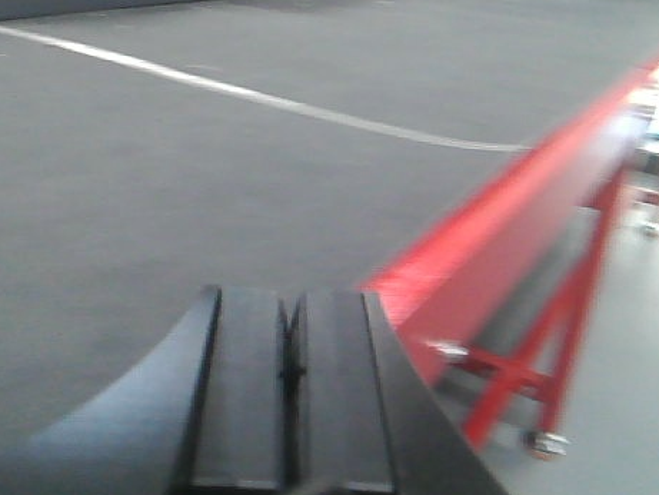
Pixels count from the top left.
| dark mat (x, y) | (50, 203) |
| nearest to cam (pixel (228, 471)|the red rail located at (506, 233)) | pixel (228, 471) |
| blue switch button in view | no |
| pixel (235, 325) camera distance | 4.5 inches |
